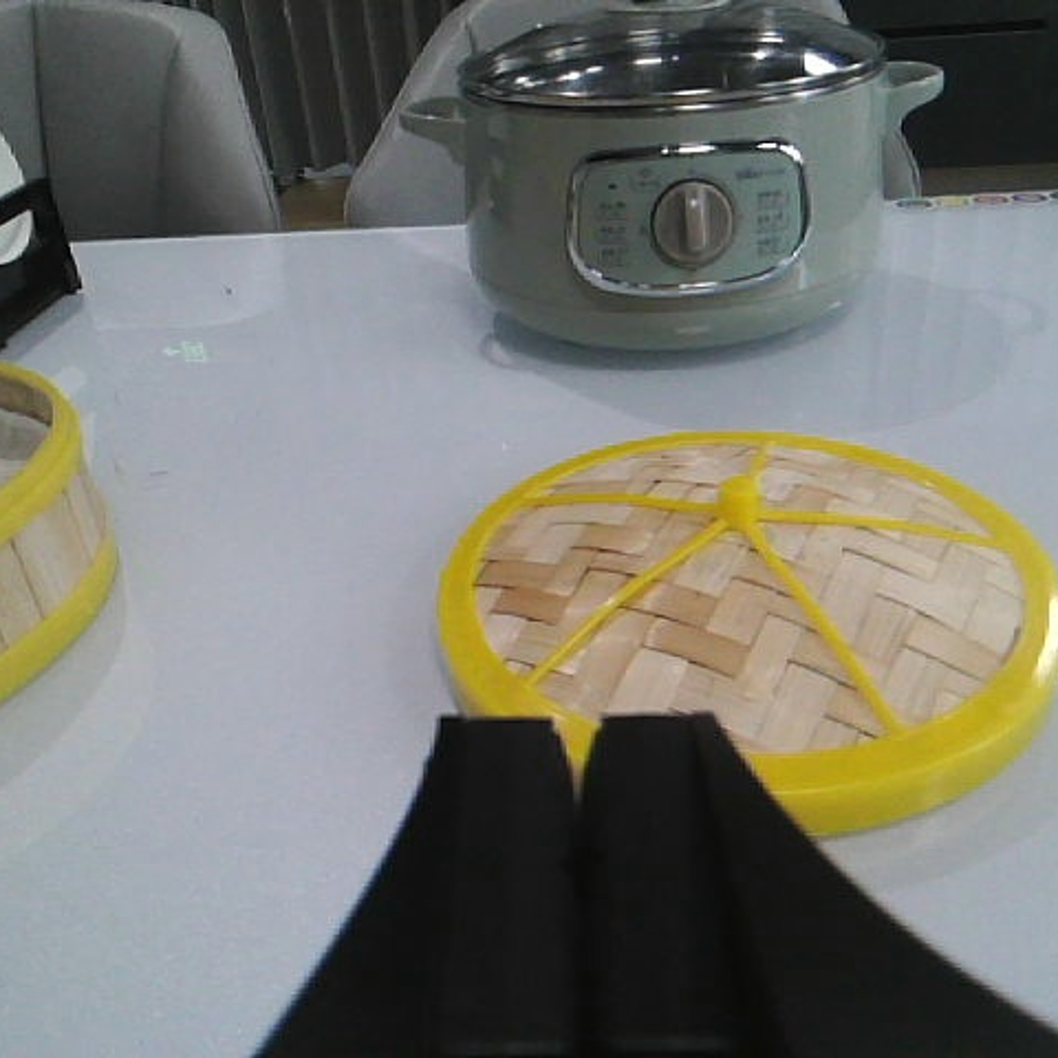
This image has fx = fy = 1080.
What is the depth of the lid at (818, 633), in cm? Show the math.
Physical size ≈ 21.2 cm
Opposite edges: (465, 535), (1051, 699)
Size in pixels = √((1051 − 465)² + (699 − 535)²) = 609 px
Distance from the camera = focal length × physical size / size in pixels = 1080 × 21.2 / 609 = 37.6 cm
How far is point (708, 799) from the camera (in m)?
0.097
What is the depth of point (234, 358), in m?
0.650
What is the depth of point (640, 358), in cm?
61.0
